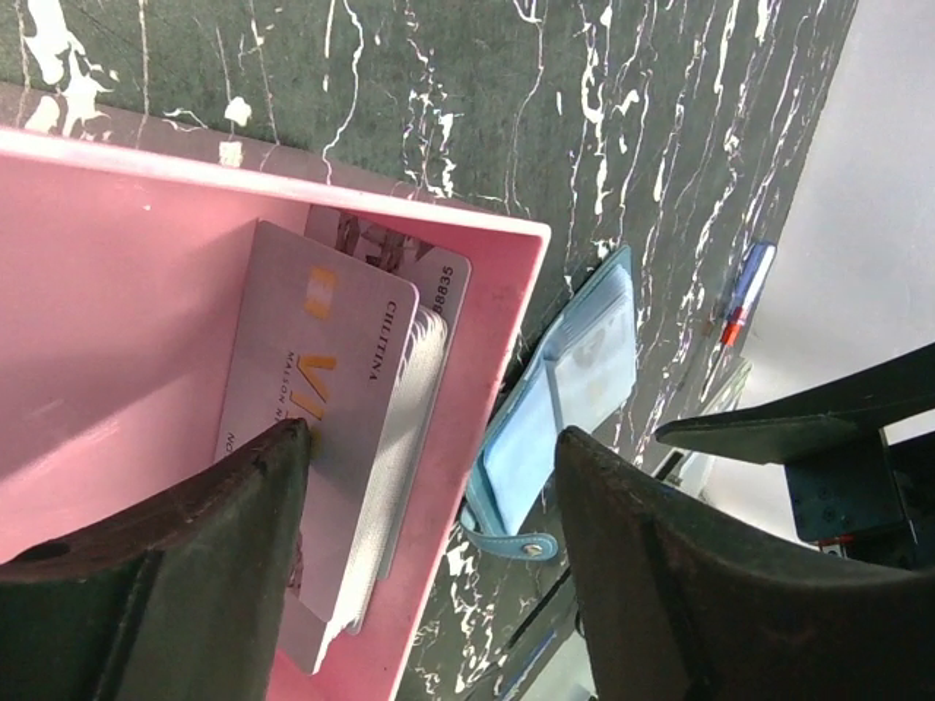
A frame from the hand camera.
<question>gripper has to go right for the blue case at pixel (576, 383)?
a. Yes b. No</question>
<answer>a</answer>
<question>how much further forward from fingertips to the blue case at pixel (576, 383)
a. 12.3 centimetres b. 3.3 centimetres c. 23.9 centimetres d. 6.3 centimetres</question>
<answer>a</answer>
